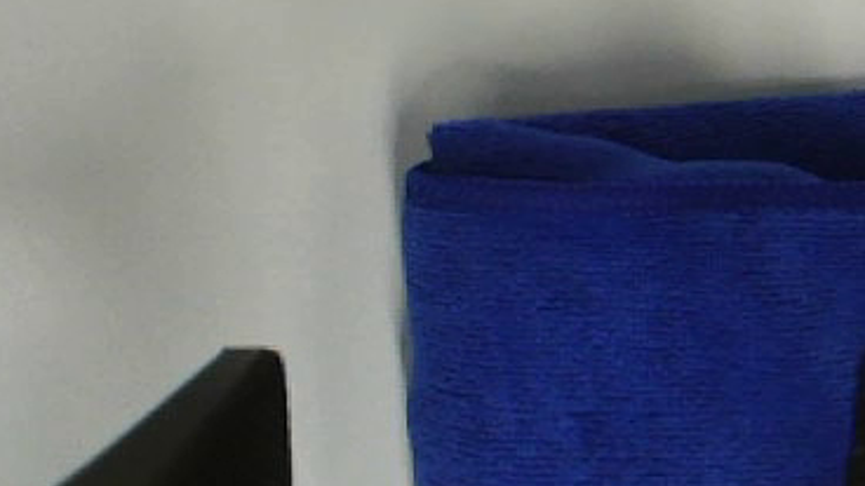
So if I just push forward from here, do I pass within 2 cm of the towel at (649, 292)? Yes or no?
No
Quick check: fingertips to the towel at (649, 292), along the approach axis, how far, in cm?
8.6 cm
